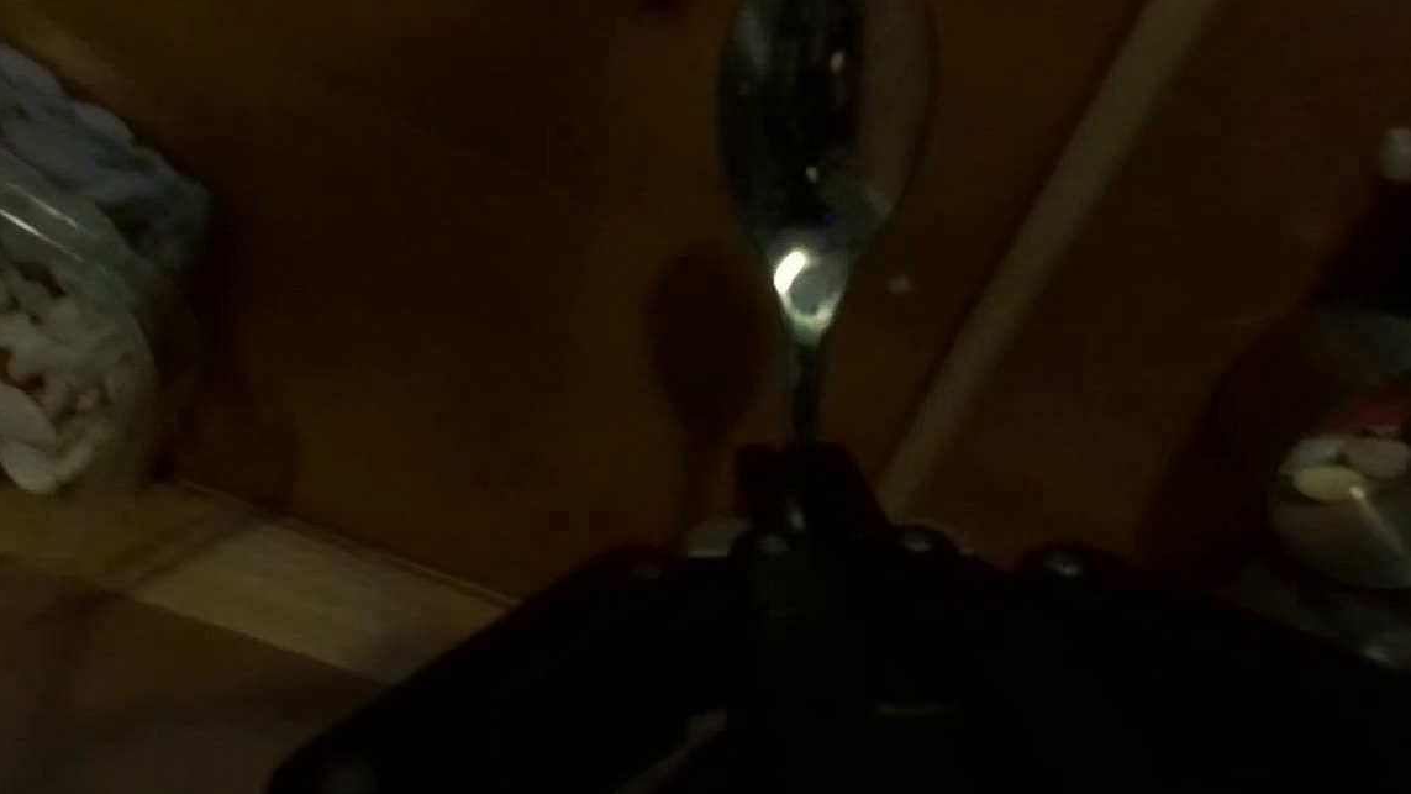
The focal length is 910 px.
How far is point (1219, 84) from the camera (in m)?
0.195
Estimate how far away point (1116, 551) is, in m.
0.273
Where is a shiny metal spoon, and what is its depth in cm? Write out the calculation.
Pixel: (822, 84)
Opposite edges: (732, 190), (903, 190)
Apparent size = 903 - 732 = 171 px
Real size ≈ 2.6 cm
Distance from the camera = focal length * real size / apparent size = 910 * 2.6 / 171 = 13.8 cm
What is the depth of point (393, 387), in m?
0.265
